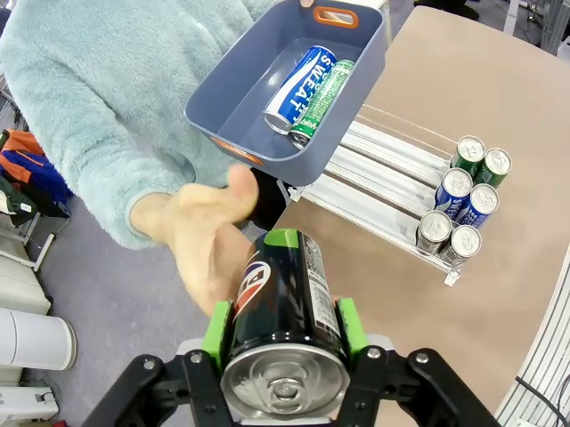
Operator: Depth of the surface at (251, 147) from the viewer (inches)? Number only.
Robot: 18.4
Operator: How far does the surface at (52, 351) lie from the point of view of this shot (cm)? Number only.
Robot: 149.8
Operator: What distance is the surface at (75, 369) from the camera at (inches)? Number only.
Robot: 65.5
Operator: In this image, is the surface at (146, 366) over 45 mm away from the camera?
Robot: Yes.
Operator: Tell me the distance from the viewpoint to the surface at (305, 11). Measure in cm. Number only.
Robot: 46.5
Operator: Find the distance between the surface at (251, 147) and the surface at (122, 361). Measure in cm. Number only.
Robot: 176.0
